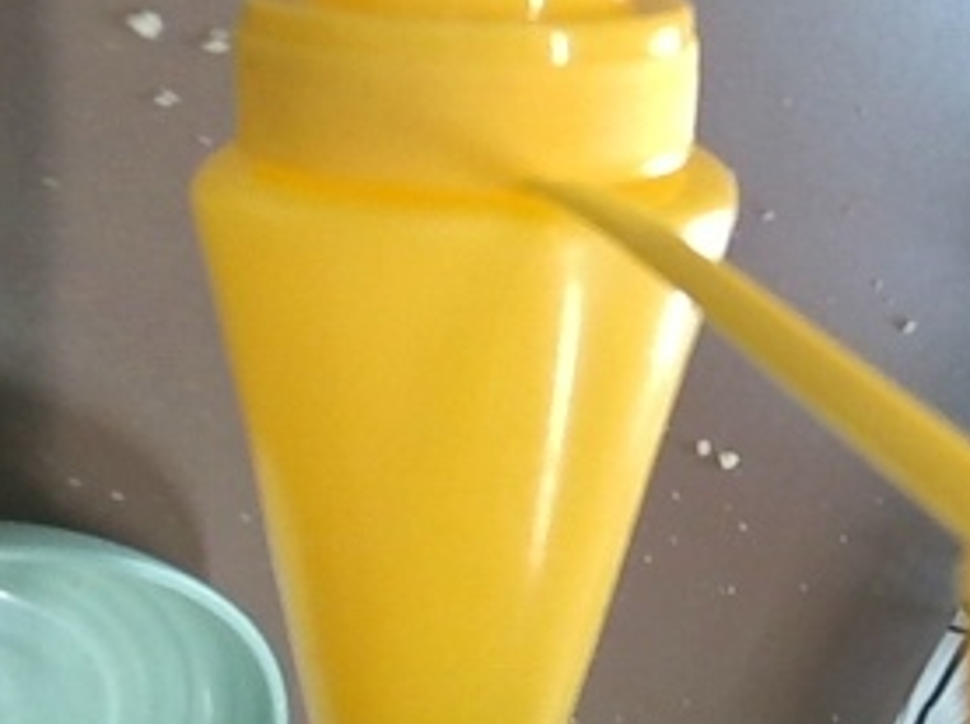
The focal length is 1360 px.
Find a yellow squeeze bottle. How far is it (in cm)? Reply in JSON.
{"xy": [456, 365], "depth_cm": 10.0}
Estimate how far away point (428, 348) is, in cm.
10.0
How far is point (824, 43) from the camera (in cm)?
33.0
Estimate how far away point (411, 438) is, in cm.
10.2
